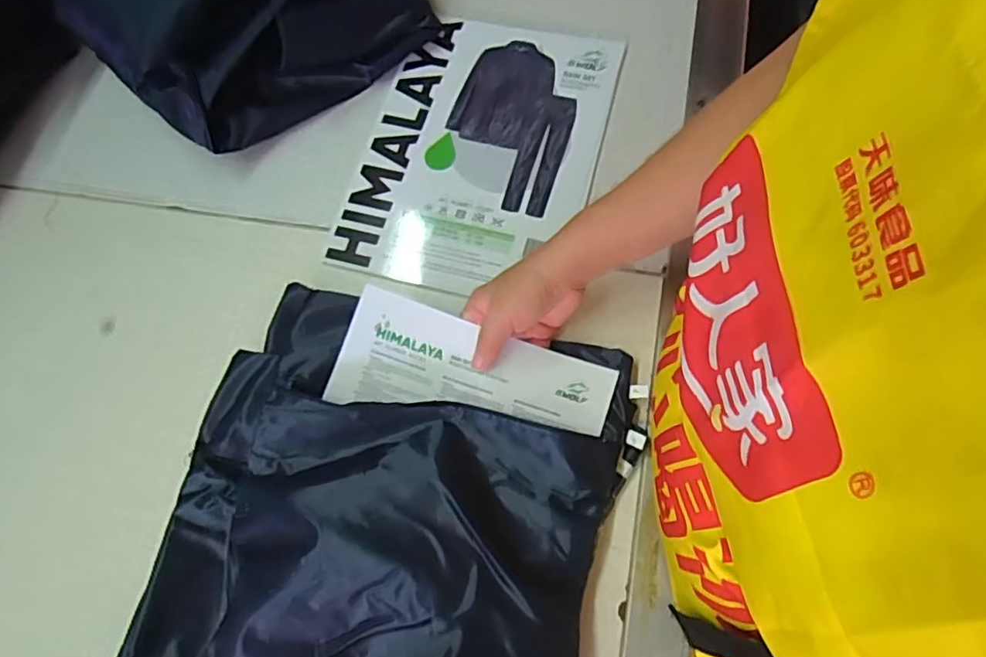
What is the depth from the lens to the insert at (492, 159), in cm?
55.3
